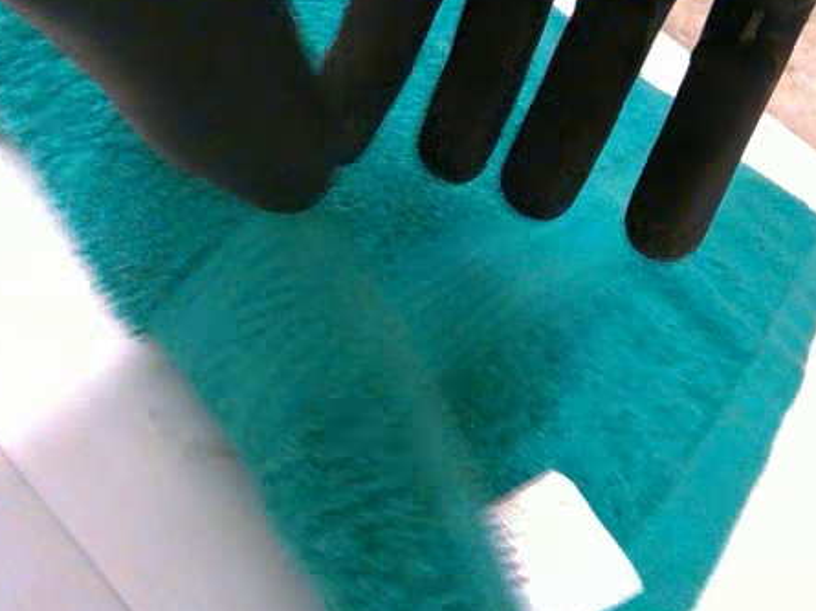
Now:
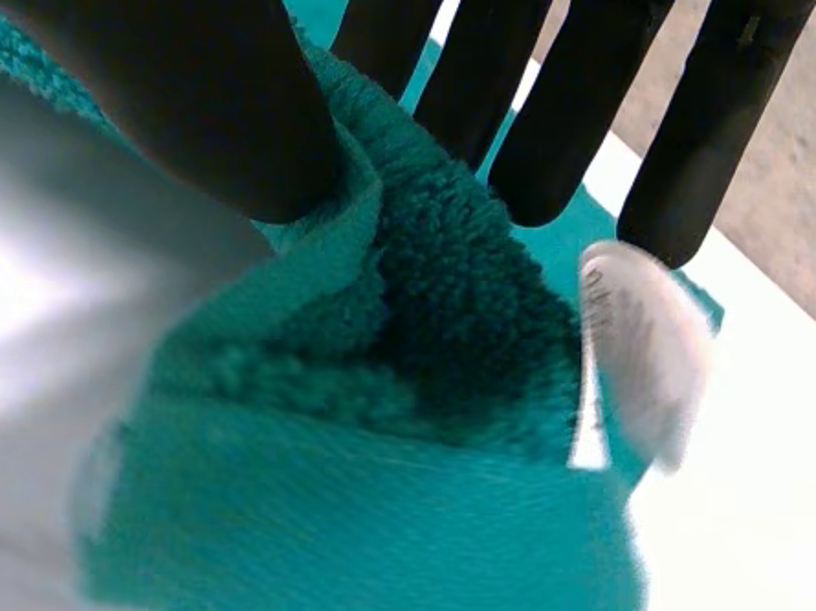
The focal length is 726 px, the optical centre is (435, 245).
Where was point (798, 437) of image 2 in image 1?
out of view
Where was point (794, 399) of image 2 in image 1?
out of view
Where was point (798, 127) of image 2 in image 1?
out of view
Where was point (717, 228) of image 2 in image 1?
out of view
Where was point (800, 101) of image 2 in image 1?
out of view
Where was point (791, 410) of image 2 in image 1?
out of view
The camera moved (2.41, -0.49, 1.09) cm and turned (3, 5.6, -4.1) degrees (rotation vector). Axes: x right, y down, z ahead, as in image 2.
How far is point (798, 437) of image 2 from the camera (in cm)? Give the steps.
Match in image 1: out of view, so can't triangulate
Depth ~ 34.1 cm
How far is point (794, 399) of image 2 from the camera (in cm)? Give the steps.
Match in image 1: out of view, so can't triangulate
Depth ~ 37.8 cm
